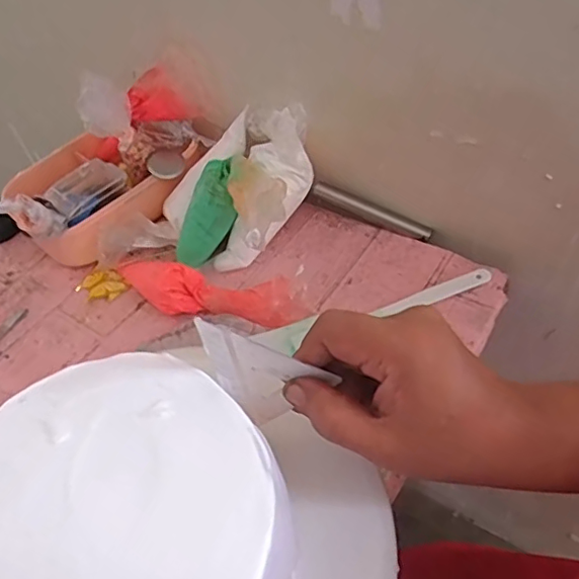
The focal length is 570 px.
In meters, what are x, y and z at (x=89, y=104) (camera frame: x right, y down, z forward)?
(-0.180, -0.166, 0.514)

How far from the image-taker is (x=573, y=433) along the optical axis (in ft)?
0.893

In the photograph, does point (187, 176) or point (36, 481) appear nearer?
point (36, 481)

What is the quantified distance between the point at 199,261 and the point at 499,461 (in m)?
0.381

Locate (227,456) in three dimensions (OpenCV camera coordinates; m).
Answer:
(-0.026, 0.071, 0.243)

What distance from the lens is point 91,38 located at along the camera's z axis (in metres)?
0.648

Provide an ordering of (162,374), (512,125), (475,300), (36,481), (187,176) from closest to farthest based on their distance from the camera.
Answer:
(36,481)
(162,374)
(512,125)
(475,300)
(187,176)

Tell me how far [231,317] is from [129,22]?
13.33 inches

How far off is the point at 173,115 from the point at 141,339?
238 millimetres

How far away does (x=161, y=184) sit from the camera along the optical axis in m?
0.601

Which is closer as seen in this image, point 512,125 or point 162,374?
point 162,374

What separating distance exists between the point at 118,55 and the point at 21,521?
0.555 metres

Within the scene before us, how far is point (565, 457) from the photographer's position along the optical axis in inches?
10.62

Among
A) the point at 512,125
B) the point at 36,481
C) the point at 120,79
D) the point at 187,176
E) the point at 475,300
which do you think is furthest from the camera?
the point at 120,79

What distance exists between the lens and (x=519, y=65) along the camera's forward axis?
407 millimetres

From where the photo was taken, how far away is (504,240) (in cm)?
52.7

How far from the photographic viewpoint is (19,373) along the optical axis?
527 mm

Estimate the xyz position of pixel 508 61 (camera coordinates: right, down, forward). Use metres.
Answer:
(0.157, -0.163, 0.409)

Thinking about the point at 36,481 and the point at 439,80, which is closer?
the point at 36,481

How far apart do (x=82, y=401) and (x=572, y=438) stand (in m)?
0.232

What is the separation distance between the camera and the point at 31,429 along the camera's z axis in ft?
0.857

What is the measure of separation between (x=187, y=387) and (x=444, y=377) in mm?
117

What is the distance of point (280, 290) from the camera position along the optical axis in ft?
1.704
